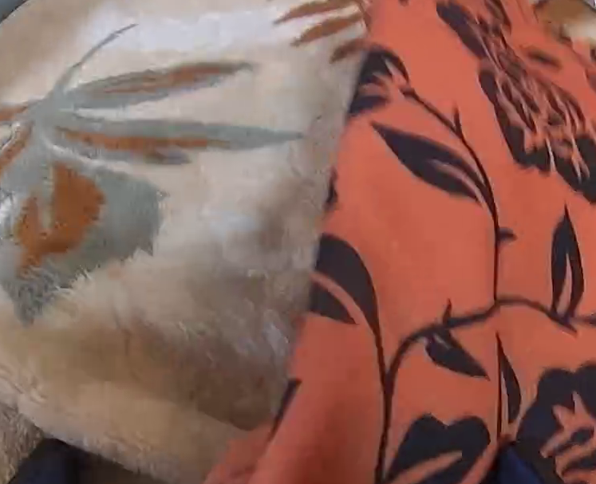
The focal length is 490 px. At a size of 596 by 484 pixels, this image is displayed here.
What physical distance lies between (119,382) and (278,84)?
0.422 feet

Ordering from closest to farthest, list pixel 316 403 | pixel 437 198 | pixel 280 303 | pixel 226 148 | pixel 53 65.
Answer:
pixel 316 403, pixel 437 198, pixel 280 303, pixel 226 148, pixel 53 65

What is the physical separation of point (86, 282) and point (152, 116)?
7.4 cm

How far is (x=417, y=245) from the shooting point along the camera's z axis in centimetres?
9.7

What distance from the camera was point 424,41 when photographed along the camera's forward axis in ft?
0.421

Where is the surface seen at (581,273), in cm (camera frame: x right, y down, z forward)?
(7.9, 0.6, 12.0)

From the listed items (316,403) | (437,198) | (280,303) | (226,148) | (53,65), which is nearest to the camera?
(316,403)

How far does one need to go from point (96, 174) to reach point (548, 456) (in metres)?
0.154

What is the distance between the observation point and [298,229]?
14.3 cm

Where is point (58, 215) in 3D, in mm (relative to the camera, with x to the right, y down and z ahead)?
(-74, -10, 139)

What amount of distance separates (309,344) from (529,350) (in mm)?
57

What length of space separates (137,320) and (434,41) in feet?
0.366

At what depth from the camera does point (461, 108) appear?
0.389 feet

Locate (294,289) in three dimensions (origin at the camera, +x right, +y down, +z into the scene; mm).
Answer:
(-1, 13, 131)

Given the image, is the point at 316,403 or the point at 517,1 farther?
the point at 517,1

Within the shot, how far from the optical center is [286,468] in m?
0.074

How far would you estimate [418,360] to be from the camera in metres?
0.087

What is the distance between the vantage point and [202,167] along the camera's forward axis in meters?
0.155

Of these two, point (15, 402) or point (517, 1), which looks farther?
point (517, 1)

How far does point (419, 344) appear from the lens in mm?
88

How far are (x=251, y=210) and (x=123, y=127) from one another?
0.204 ft

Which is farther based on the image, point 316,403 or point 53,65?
point 53,65

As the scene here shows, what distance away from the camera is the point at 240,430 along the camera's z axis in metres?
0.102
